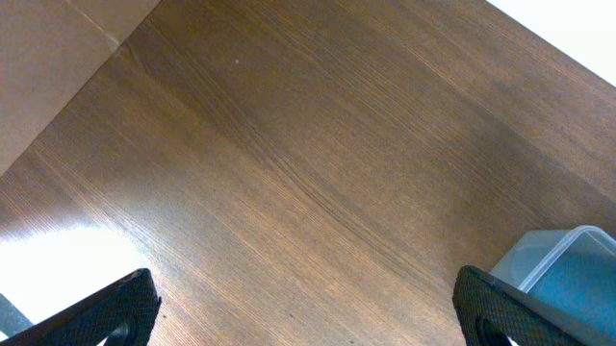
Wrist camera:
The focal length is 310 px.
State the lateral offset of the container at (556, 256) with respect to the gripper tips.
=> Close to 252 millimeters right.
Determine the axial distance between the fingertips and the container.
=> Roughly 176 millimeters.
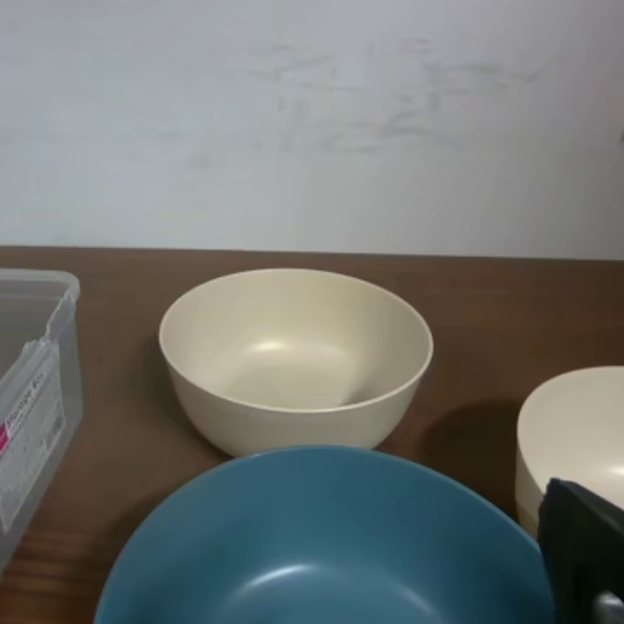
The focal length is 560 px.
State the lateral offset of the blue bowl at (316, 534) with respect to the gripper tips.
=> Close to 35 millimeters right.
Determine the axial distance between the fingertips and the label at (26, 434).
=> Roughly 163 millimeters.
